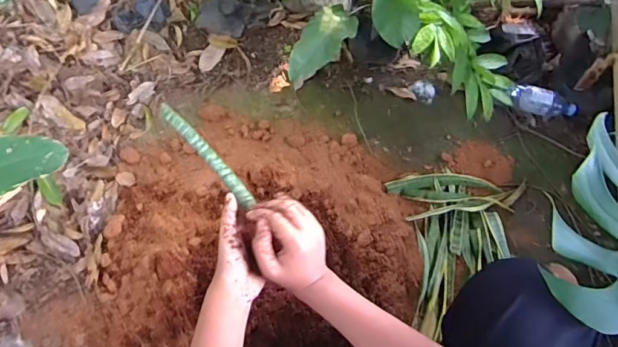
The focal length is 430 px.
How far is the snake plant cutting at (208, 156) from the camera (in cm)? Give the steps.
Edge pixels: (161, 103), (252, 207)
Real span: about 19.6 cm
Span in pixels = sqrt((252 - 161)^2 + (207 - 103)^2) = 138 px
Distance = focal length * real span / span in pixels = 430 * 19.6 / 138 = 61.1 cm
